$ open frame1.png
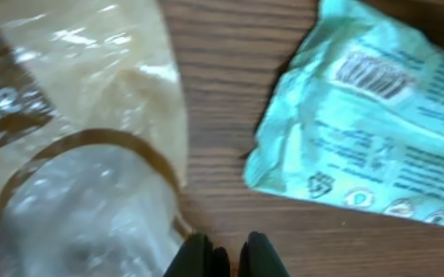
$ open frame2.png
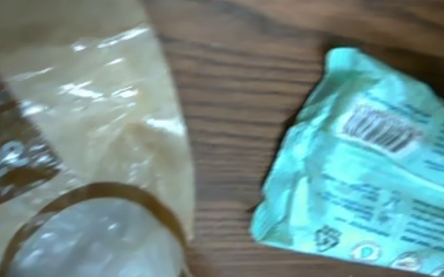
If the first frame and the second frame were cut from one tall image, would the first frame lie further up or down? down
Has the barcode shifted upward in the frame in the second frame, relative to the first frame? no
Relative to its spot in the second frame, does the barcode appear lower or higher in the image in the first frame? higher
